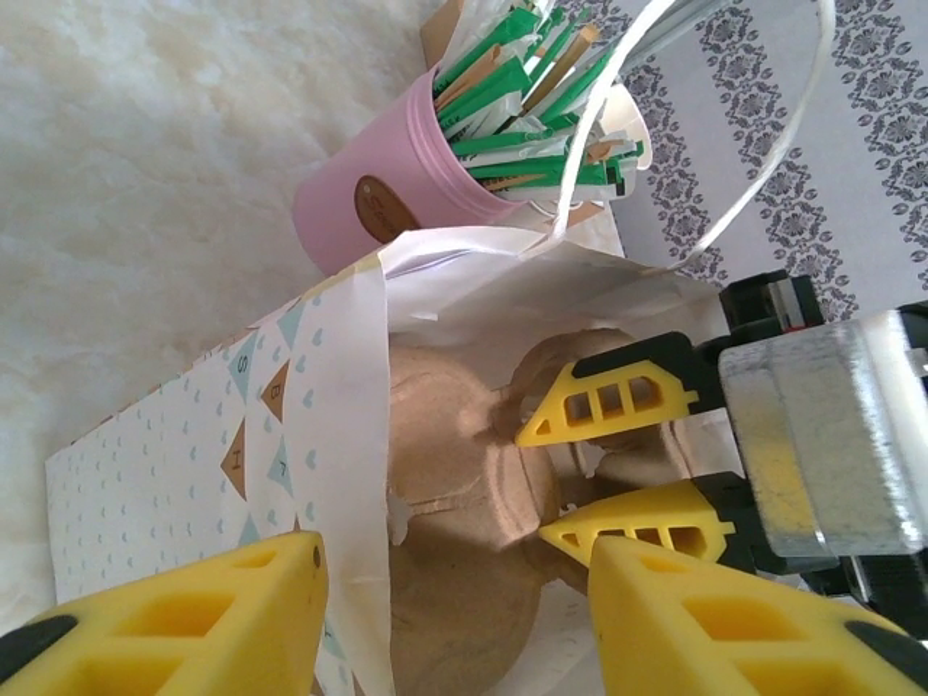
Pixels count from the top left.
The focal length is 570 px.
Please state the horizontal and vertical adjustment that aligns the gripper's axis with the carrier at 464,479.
right by 0.2 centimetres; down by 5.3 centimetres

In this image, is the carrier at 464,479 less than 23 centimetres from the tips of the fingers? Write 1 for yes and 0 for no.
1

